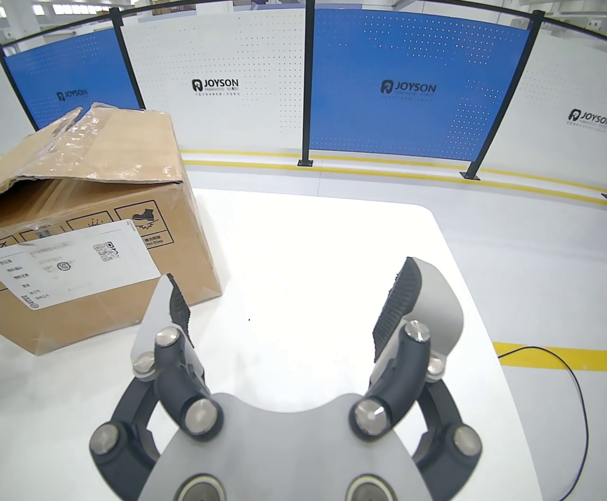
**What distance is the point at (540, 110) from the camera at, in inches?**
61.9 in

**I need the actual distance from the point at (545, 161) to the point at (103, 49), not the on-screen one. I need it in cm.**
380.2 cm

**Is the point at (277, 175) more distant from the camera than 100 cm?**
yes

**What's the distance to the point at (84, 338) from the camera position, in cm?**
25.3 cm

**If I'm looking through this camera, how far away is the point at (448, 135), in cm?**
182.9 cm

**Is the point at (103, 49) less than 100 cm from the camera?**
no

